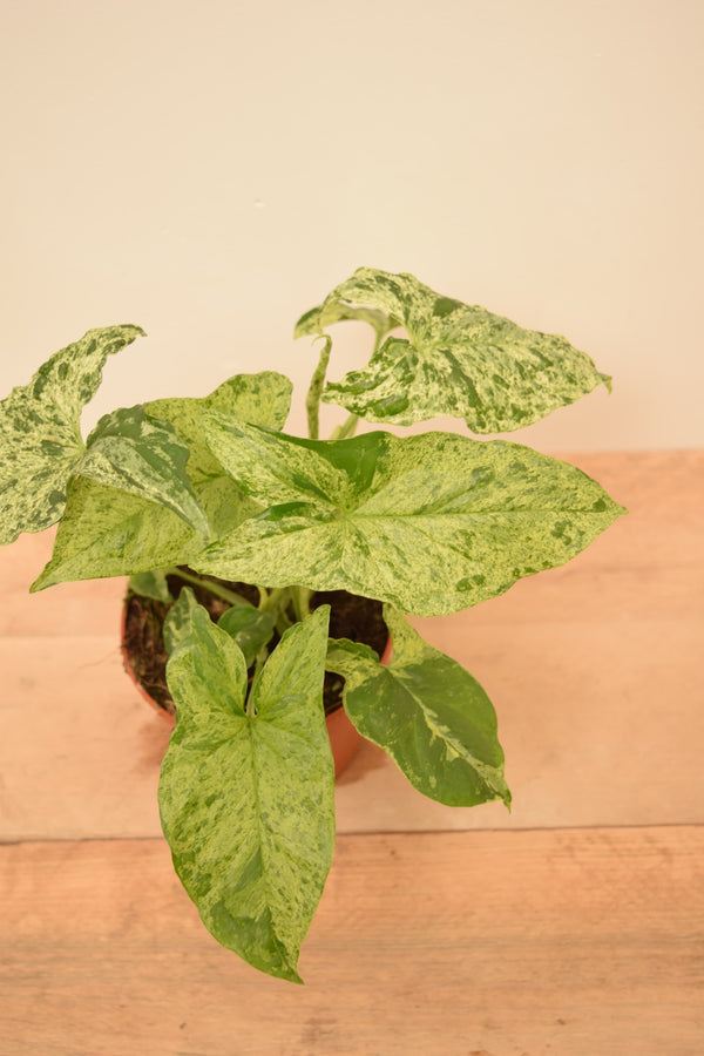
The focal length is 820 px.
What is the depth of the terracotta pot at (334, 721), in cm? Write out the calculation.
Endpoints: (121, 619), (391, 656)
Actual size ≈ 22.7 cm
Apparent size = √((391 - 121)² + (656 - 619)²) = 273 px
Depth = focal length × actual size / apparent size = 820 × 22.7 / 273 = 68.2 cm
